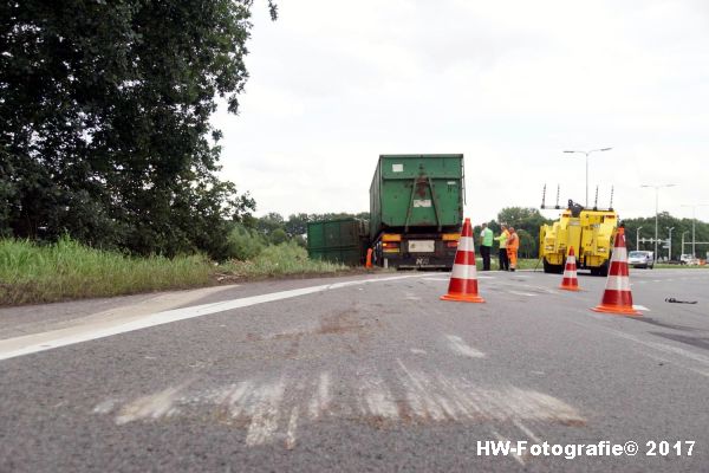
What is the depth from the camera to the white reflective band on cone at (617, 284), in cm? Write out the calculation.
Opposite edges: (606, 282), (630, 285)
Real span across the line of sight ≈ 30.5 cm
Span in the image = √((630 − 606)² + (285 − 282)²) = 24 px
Focal length ≈ 590 px
Distance from the camera = focal length × real span ÷ span in the image = 590 × 30.5 ÷ 24 = 749.8 cm
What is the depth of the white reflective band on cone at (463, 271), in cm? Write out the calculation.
Opposite edges: (451, 271), (476, 271)
Real span across the line of sight ≈ 31.3 cm
Span in the image = 476 − 451 = 25 px
Distance from the camera = focal length × real span ÷ span in the image = 590 × 31.3 ÷ 25 = 738.7 cm
